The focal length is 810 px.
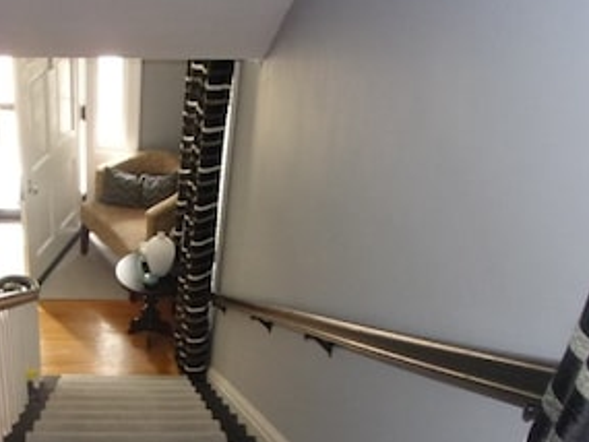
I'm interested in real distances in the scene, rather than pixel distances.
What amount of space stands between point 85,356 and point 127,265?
757 millimetres

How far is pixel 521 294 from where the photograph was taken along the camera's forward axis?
1.45 m

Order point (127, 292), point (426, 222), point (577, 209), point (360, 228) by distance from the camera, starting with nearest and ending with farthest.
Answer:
point (577, 209)
point (426, 222)
point (360, 228)
point (127, 292)

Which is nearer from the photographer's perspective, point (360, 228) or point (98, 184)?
point (360, 228)

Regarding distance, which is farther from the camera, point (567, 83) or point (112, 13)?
point (112, 13)

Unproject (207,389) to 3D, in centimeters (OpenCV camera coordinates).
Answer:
(-55, 108, 505)

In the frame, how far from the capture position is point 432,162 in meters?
1.84

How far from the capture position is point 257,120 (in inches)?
160

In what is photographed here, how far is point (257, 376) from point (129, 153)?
3753 mm

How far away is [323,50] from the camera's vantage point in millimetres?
2888

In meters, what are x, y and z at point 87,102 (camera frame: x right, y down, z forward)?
(-1.76, -1.01, 6.81)

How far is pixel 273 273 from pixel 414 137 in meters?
1.68

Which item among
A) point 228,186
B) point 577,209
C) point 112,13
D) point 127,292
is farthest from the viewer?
point 127,292

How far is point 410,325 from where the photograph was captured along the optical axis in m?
1.92

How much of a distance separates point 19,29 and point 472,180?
2.29 m

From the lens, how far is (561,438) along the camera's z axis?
0.80 meters

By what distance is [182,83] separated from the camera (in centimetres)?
717

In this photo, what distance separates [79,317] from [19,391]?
281 cm

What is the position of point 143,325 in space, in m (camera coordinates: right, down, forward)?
(-1.16, 0.80, 6.05)

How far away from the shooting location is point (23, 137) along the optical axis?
215 inches

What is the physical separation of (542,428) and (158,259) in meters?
5.04

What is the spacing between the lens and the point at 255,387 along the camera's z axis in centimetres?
397

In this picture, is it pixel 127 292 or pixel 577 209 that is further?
pixel 127 292
